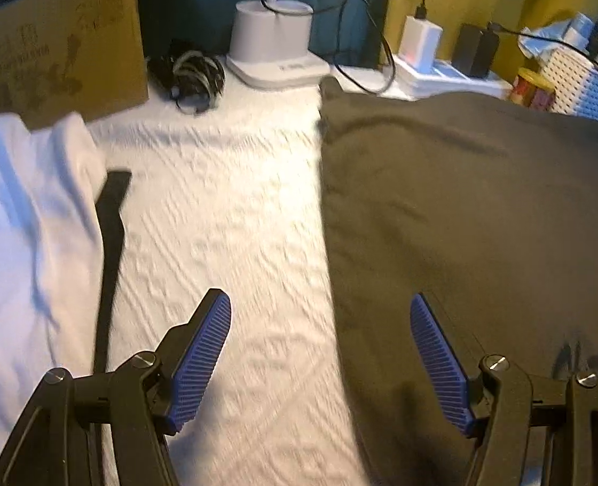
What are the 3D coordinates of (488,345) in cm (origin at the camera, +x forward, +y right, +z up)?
(13.8, 9.3, -5.3)

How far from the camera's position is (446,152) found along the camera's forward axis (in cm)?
23.0

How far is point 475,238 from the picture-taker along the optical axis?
0.181 m

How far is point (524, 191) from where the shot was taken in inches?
8.94

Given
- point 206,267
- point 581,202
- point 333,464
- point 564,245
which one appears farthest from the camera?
point 581,202

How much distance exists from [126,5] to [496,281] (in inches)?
12.62

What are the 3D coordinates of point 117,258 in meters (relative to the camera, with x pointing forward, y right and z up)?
(0.161, -0.100, -0.010)

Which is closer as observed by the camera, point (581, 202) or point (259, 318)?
point (259, 318)

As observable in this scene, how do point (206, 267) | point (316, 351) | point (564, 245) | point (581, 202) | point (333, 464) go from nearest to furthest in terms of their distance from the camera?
1. point (333, 464)
2. point (316, 351)
3. point (206, 267)
4. point (564, 245)
5. point (581, 202)

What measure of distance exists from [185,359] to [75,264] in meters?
0.103

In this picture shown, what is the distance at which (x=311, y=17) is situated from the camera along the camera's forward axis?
298mm

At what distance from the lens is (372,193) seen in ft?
0.640

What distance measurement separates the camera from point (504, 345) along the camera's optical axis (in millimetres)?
140

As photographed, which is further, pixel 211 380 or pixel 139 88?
pixel 139 88

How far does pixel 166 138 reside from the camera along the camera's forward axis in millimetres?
222

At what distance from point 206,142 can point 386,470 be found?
0.232 m

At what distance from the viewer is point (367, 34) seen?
1.105 feet

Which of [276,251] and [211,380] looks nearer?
[211,380]

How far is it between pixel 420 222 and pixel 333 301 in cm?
7.0

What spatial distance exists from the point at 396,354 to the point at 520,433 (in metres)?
0.091

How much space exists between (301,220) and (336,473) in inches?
5.49

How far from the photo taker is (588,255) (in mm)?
194

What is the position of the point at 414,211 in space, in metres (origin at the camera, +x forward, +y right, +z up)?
(0.186, 0.069, 0.018)
